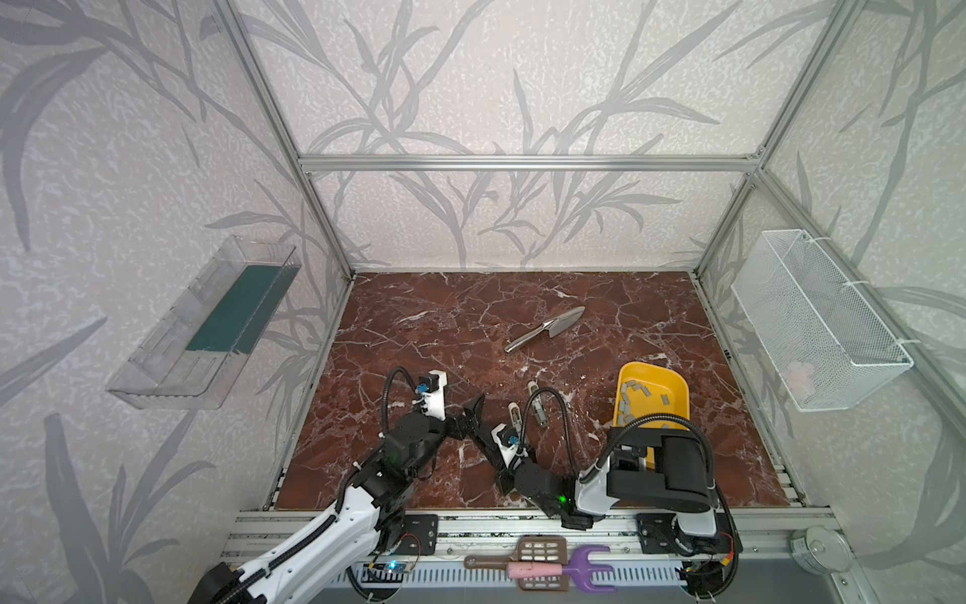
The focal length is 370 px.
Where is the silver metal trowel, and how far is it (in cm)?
(555, 325), 108.1 cm
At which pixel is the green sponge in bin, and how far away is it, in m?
(237, 325), 0.626 m
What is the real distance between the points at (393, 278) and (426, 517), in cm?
72.9
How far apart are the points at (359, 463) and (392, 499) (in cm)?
8.9
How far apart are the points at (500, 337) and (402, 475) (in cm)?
50.5
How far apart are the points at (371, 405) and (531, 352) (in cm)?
44.0
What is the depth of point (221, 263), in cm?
73.1
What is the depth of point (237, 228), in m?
0.78
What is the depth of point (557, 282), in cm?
121.4
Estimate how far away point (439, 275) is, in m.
1.23
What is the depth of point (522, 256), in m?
1.24
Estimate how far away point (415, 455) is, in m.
0.63
